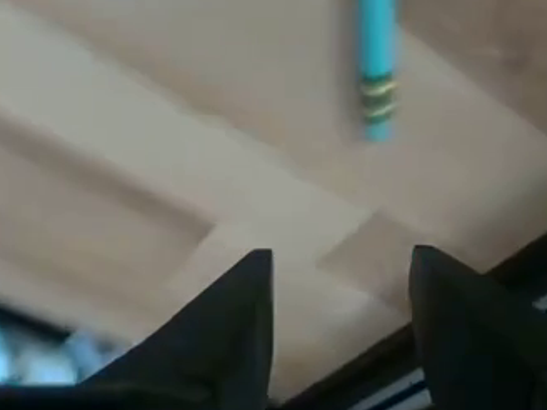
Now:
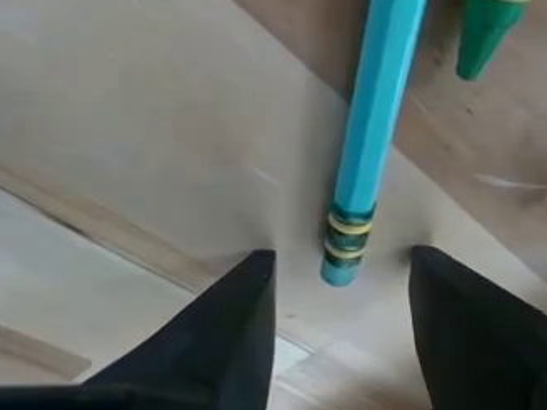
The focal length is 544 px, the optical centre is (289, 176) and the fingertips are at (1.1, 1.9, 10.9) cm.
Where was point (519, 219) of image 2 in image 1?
[511, 81]
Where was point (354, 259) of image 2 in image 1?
[385, 115]
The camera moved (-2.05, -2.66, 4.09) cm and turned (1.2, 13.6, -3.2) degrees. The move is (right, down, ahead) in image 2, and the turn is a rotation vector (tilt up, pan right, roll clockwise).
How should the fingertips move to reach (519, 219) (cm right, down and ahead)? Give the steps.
Match in image 1: (511, 81)
Lens distortion: small
With the camera's turn undone = (511, 81) rotated by (-1.2, -13.6, 3.2) degrees = (375, 107)
Shift in x = 375 − 519 = -144 px
Pixels from centre = 375 − 289 = 86 px
Depth = (focal length × move right − pixels from centre × move ahead) / shift = (544 × (-2.05) − 86 × 4.09) / (-144) = (-1115.2 − 351.74) / (-144) = -1466.94 / (-144) = 10.2 cm
Right of the camera = (x − centre x) × depth / focal length = (519 − 289) × 10.2 / 544 = 4.3 cm
Down from the camera = (y − centre y) × depth / focal length = (219 − 176) × 10.2 / 544 = 0.8 cm
From the fingertips = (right, down, depth) − fingertips = (4.3, 0.8, 10.2) − (1.1, 1.9, 10.9) = (3.2, -1.1, -0.7) cm
Between the fingers? maybe
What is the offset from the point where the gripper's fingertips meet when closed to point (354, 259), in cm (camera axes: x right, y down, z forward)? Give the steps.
Match in image 1: (385, 115)
Lens distortion: small
With the camera's turn undone = (385, 115) rotated by (-1.2, -13.6, 3.2) degrees = (258, 129)
Shift in y = 129 − 259 = -130 px
Pixels from centre = 129 − 176 = -47 px
Depth = (focal length × move down − pixels from centre × move ahead) / shift = (544 × (-2.66) − (-47) × 4.09) / (-130) = (-1447.04 − (-192.23)) / (-130) = -1254.81 / (-130) = 9.7 cm
Right of the camera = (x − centre x) × depth / focal length = (354 − 289) × 9.7 / 544 = 1.2 cm
Down from the camera = (y − centre y) × depth / focal length = (259 − 176) × 9.7 / 544 = 1.5 cm
From the fingertips = (right, down, depth) − fingertips = (1.2, 1.5, 9.7) − (1.1, 1.9, 10.9) = (0.1, -0.4, -1.2) cm
Between the fingers? yes
